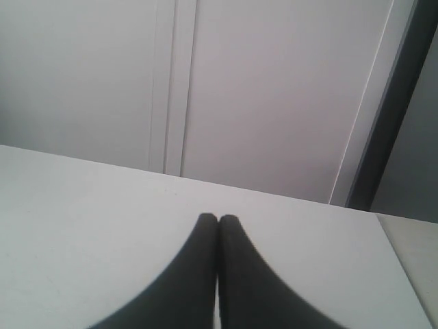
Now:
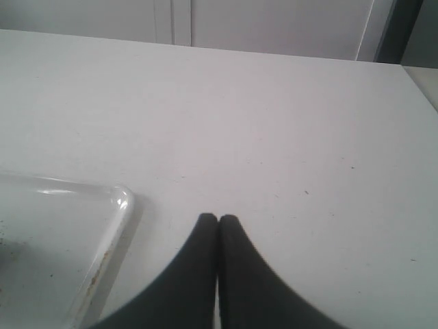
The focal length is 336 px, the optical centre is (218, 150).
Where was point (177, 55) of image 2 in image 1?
[166, 187]
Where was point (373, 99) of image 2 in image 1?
[346, 255]
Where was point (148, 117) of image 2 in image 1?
[129, 271]
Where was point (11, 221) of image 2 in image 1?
out of view
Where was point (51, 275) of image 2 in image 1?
out of view
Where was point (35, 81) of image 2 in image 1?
[26, 217]
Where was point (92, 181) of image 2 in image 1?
out of view
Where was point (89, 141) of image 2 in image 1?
[68, 303]
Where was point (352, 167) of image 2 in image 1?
out of view
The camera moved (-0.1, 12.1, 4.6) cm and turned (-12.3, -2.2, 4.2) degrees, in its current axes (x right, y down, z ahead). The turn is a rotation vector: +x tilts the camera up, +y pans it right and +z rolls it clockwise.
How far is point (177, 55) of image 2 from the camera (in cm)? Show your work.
Match in image 1: (166, 187)
Lens distortion: small
Without the rotation = (166, 187) rotated by (12.3, 2.2, -4.2) degrees = (179, 118)
Parallax in y = 118 - 55 = 63 px
Pixels from centre = 118 - 150 = -32 px
Depth = (focal length * move down - pixels from centre * move ahead) / parallax = (336 * 12.1 - (-32) * 4.6) / 63 = (4065.6 - (-147.2)) / 63 = 4212.8 / 63 = 66.9 cm
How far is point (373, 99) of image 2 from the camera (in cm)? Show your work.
Match in image 1: (346, 255)
Lens distortion: small
Without the rotation = (346, 255) rotated by (12.3, 2.2, -4.2) degrees = (360, 171)
Parallax in y = 171 - 99 = 72 px
Pixels from centre = 171 - 150 = 21 px
Depth = (focal length * move down - pixels from centre * move ahead) / parallax = (336 * 12.1 - 21 * 4.6) / 72 = (4065.6 - 96.6) / 72 = 3969 / 72 = 55.1 cm
